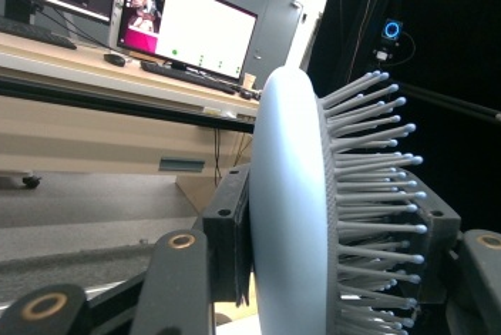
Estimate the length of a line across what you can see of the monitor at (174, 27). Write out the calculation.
Physical size ≈ 59.8 cm
Edge pixels: (122, 14), (248, 46)
Size in pixels = sqrt((248 - 122)^2 + (46 - 14)^2) = 130 px
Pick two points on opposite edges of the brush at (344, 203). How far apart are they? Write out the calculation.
Physical size ≈ 4.5 cm
Edge pixels: (251, 205), (414, 202)
Size in pixels = sqrt((414 - 251)^2 + (205 - 202)^2) = 163 px
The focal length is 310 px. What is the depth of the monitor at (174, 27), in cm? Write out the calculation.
Depth = focal length * physical size / size in pixels = 310 * 59.8 / 130 = 142.6 cm
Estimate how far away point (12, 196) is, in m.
1.409
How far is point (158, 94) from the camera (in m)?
1.189
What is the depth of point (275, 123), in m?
0.078
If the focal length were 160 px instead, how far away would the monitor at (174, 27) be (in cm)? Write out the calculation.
Depth = focal length * physical size / size in pixels = 160 * 59.8 / 130 = 73.6 cm
